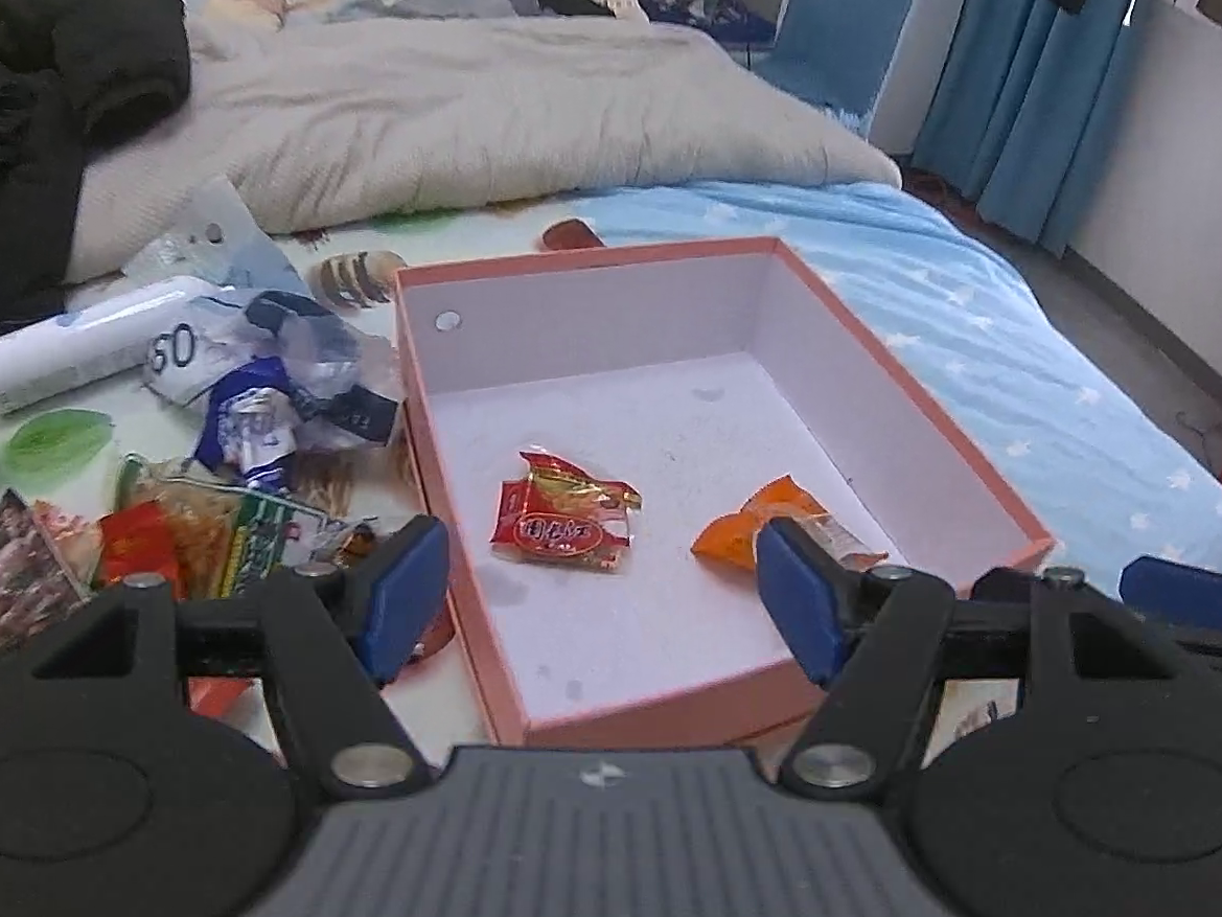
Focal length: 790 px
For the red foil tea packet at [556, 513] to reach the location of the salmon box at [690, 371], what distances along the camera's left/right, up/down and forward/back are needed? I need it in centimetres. 10 to the right; 9 up; 16 forward
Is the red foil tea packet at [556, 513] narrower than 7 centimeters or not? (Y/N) N
